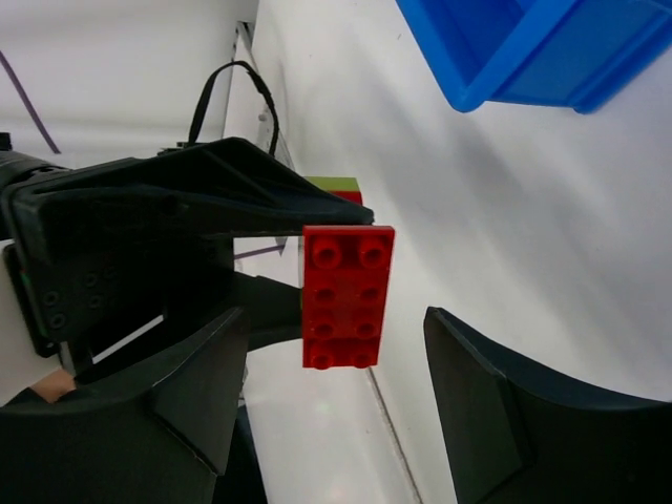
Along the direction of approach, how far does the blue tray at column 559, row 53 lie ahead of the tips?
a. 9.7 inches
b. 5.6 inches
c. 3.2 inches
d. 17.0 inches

c

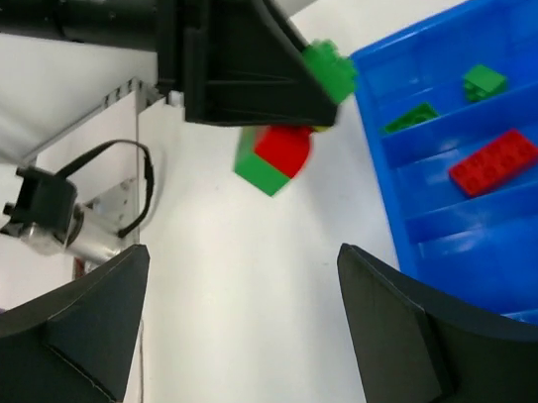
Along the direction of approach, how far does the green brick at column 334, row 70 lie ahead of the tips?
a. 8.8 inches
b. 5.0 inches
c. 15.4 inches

b

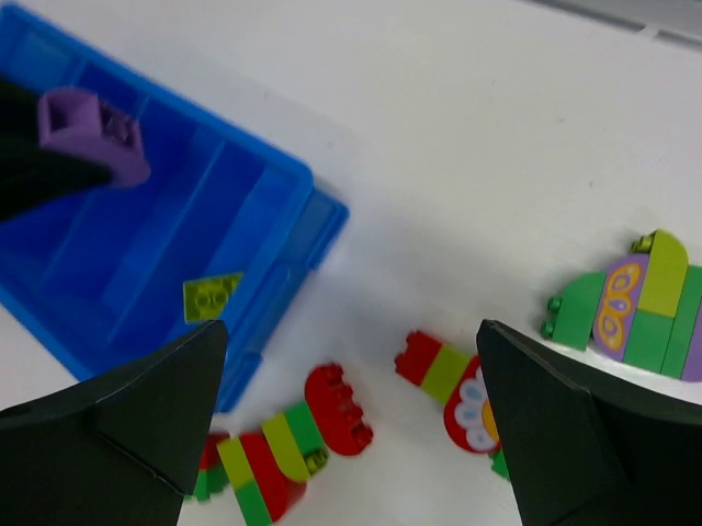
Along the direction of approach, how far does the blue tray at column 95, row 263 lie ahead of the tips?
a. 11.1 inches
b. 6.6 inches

b

